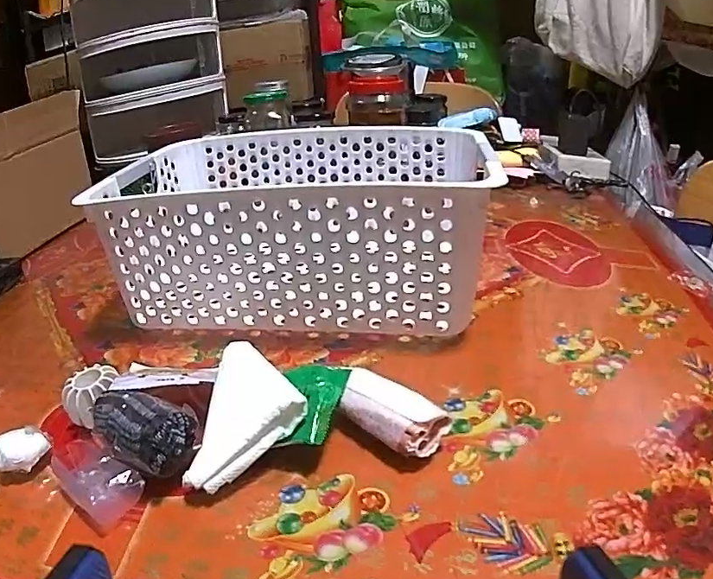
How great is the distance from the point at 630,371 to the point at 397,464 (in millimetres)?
195

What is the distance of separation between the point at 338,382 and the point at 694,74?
1125mm

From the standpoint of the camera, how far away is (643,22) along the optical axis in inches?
30.23

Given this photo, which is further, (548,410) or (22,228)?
(22,228)

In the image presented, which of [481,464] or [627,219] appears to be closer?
[481,464]

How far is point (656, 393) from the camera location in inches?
12.77

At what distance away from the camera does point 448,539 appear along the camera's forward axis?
23.3 cm

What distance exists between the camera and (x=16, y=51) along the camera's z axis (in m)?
1.107

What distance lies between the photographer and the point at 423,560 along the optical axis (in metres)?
0.223

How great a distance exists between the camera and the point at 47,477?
0.895ft

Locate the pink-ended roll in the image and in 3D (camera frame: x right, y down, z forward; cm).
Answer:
(397, 416), at (2.2, 6.7, 27.5)

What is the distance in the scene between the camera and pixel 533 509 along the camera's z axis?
246 mm

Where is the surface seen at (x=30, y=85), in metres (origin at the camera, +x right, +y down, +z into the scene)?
(-0.813, -0.570, 1.117)

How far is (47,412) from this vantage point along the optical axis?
330 millimetres

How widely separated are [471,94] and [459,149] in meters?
0.767

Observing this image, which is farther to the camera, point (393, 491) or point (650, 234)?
point (650, 234)

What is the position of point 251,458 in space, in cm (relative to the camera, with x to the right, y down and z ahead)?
(-5.4, 8.6, 26.1)

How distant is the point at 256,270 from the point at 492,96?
3.459ft
